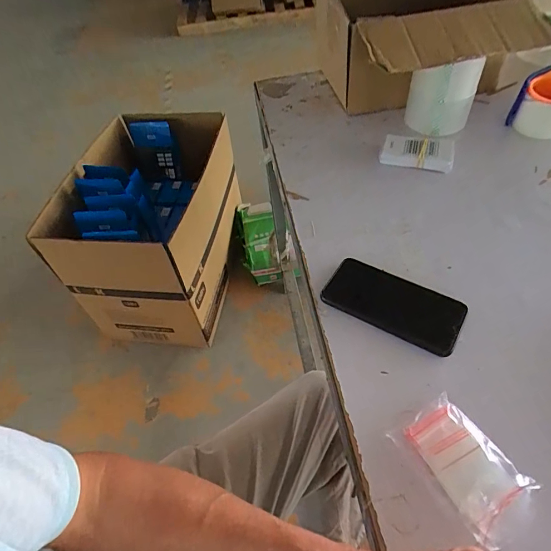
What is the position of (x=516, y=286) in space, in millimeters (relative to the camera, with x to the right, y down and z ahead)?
(299, 14, 482)

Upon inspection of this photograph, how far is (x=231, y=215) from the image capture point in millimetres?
1577

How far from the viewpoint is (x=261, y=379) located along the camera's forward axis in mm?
1229

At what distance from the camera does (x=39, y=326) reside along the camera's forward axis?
64.36 inches

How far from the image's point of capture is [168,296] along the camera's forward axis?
3.680 feet

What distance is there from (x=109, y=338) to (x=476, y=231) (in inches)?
49.50

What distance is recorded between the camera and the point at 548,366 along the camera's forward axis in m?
0.408

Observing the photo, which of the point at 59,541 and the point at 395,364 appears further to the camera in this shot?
the point at 395,364

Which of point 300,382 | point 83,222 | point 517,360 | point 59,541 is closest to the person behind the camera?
point 59,541

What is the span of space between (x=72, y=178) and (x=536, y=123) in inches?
48.71

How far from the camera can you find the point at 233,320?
1.425m

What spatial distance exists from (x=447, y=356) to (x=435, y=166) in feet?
1.164

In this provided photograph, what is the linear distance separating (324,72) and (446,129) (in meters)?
0.393

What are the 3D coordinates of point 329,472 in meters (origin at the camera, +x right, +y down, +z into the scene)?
(0.080, 0.293, 0.579)

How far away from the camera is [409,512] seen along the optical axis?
0.337m

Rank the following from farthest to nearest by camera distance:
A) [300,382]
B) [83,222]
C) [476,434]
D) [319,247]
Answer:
[83,222], [300,382], [319,247], [476,434]

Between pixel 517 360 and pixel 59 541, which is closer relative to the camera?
pixel 59 541

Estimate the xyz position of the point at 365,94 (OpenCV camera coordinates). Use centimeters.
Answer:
(17.2, -34.5, 74.1)

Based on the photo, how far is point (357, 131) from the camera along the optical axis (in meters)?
0.732

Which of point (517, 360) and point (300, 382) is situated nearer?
point (517, 360)

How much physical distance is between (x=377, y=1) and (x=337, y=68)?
0.495ft

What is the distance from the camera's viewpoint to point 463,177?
0.619 m

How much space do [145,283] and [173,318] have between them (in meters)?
0.176
